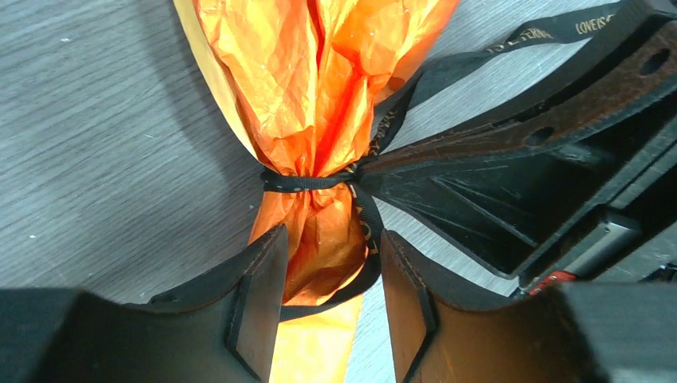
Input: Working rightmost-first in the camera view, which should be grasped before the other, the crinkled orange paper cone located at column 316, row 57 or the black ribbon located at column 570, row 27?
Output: the black ribbon
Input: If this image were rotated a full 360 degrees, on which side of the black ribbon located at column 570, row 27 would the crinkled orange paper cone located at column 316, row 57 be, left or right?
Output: left
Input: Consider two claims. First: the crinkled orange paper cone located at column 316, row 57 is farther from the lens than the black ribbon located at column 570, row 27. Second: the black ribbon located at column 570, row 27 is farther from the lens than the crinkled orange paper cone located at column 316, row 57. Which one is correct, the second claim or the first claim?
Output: the second claim
